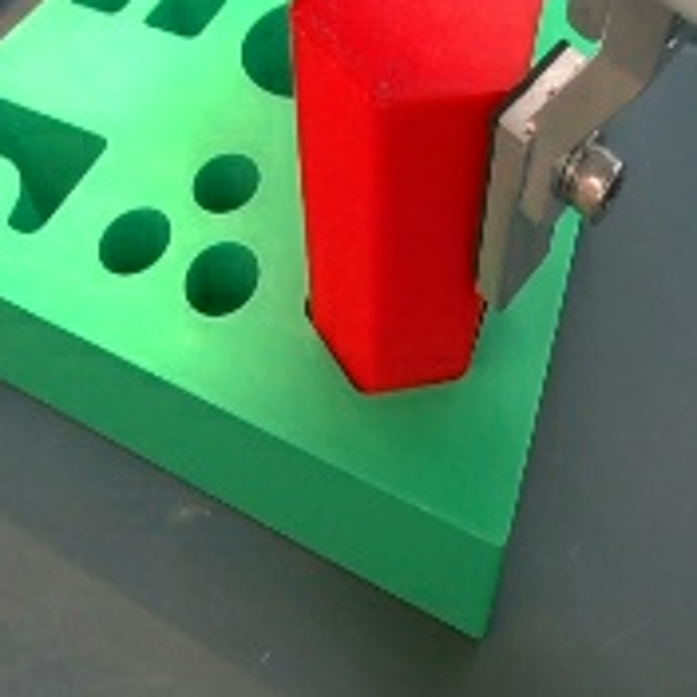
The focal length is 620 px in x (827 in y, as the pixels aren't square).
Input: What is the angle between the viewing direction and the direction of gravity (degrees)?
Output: 35
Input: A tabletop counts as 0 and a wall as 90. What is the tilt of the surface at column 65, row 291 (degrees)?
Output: 1
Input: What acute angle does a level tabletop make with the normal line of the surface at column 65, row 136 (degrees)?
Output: 7
